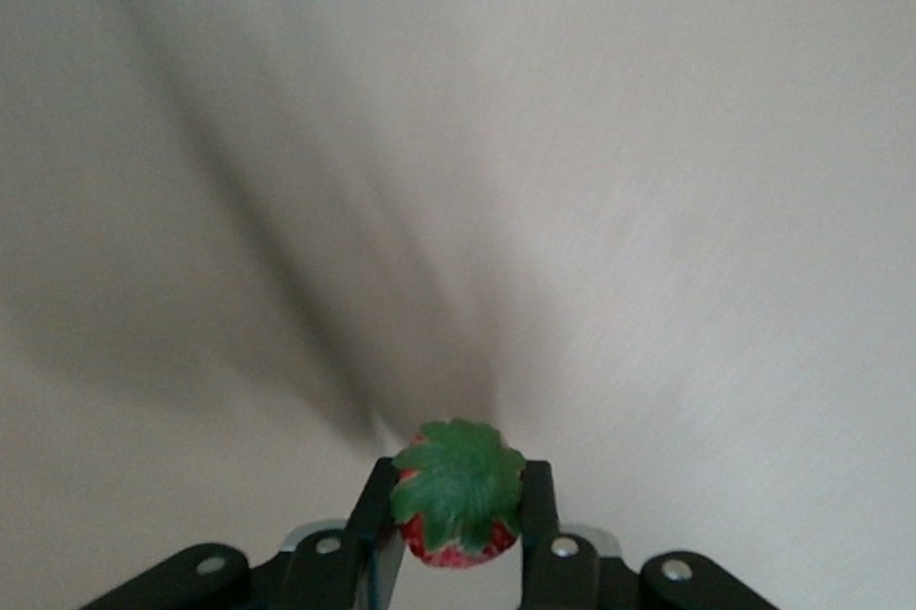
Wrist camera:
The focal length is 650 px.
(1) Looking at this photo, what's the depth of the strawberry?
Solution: Maybe 13.3 centimetres.
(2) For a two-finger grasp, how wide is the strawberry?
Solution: 2.7 centimetres, roughly.
